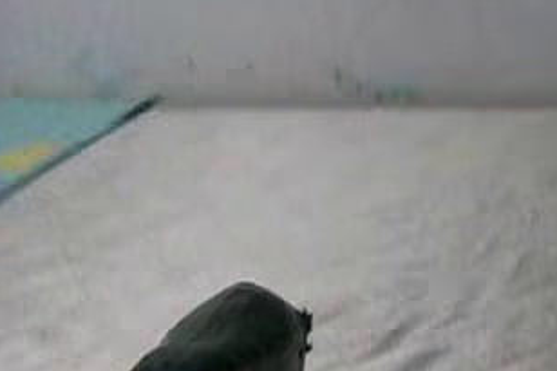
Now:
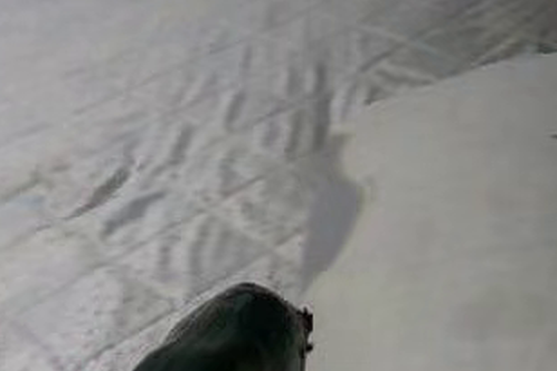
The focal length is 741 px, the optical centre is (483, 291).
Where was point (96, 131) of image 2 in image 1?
[390, 274]
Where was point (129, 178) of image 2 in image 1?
[416, 327]
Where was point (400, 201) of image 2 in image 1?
out of view
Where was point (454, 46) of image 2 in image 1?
out of view
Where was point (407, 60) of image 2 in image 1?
out of view
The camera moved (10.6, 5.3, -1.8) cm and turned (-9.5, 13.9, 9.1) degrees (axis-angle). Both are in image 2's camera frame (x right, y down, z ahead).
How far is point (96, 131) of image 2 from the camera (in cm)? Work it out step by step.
In image 1: (390, 274)
Lens distortion: small
Corrected for the turn = (390, 274) rotated by (9.5, -13.9, -9.1) degrees = (183, 176)
Disparity in x = 183 - 96 = 87 px
Pixels from centre = 183 - 483 = -300 px
Depth = (focal length * move right - pixels from centre * move ahead) / disparity = (741 * 10.6 - (-300) * (-1.8)) / 87 = (7854.6 - 540) / 87 = 7314.6 / 87 = 84.1 cm
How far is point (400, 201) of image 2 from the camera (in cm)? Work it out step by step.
In image 1: out of view, so can't triangulate
Estimated depth ≈ 44.8 cm
